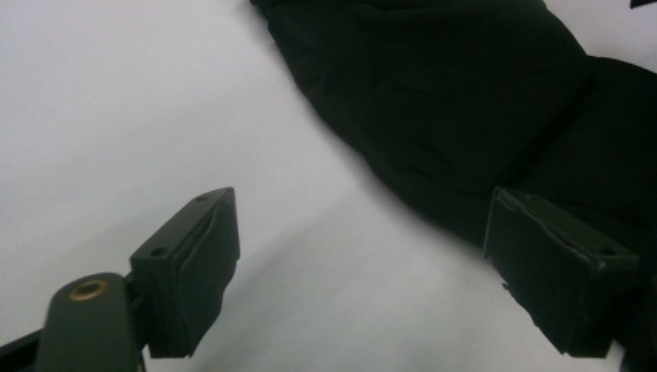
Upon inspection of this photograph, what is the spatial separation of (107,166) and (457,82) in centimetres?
18.3

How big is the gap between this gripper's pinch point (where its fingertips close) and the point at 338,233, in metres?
0.033

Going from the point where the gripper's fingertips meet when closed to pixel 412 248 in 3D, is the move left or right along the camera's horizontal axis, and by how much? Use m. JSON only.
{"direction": "right", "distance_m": 0.027}

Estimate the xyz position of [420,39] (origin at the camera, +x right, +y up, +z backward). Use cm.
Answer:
(5.5, 8.7, -19.9)

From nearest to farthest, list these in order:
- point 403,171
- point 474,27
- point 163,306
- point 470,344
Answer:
point 163,306, point 470,344, point 403,171, point 474,27

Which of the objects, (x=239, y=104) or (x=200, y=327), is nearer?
(x=200, y=327)

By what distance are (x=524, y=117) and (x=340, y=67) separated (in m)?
0.109

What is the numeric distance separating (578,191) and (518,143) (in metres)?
0.039

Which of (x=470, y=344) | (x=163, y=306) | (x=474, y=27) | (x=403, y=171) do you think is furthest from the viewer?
(x=474, y=27)

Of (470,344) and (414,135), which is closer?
(470,344)

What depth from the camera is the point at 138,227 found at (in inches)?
5.02

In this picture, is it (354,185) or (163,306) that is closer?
(163,306)

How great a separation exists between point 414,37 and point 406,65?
2.0 centimetres

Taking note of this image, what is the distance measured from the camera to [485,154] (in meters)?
0.173

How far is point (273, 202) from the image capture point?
0.475 feet

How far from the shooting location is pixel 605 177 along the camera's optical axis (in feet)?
0.589

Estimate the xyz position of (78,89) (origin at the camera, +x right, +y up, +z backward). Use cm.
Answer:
(-11.5, 4.5, -15.3)

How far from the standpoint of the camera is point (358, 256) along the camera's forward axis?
140 millimetres

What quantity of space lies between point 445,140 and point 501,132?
34 millimetres

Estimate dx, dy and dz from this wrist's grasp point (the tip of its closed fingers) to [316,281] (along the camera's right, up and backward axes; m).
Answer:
(-0.014, -0.030, -0.018)

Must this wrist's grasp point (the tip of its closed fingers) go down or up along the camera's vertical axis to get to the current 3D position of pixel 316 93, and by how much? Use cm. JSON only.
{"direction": "up", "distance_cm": 5.6}

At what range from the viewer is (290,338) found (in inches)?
4.68

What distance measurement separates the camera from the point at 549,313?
0.074 metres

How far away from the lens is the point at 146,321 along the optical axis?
0.065 meters

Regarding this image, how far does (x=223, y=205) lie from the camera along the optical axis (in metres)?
0.089

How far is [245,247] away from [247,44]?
12.2 cm

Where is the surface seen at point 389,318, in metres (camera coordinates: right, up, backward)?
(0.023, -0.051, -0.130)
